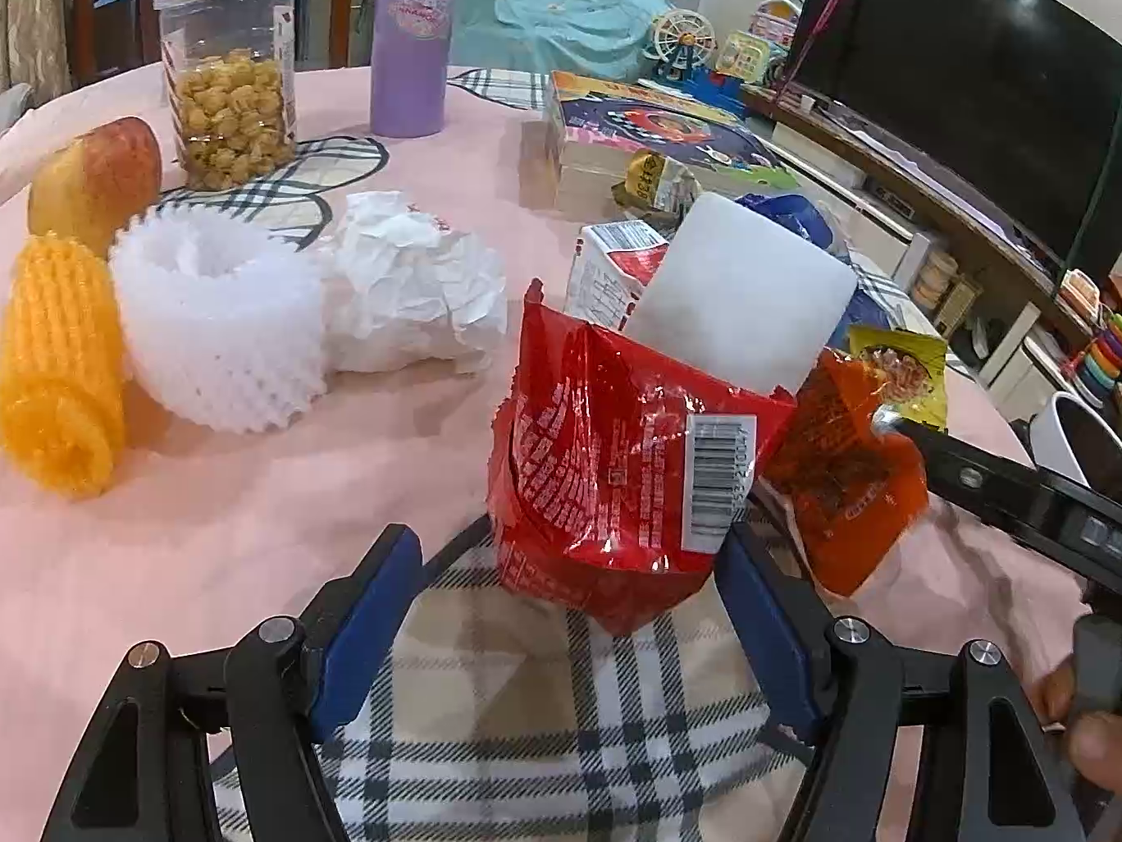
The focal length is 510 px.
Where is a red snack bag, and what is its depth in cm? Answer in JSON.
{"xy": [626, 456], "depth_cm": 10.6}
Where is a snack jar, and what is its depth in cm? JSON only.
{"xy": [229, 30], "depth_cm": 19.6}
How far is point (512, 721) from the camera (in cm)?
10.7
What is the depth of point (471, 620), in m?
0.124
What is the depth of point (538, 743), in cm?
10.4
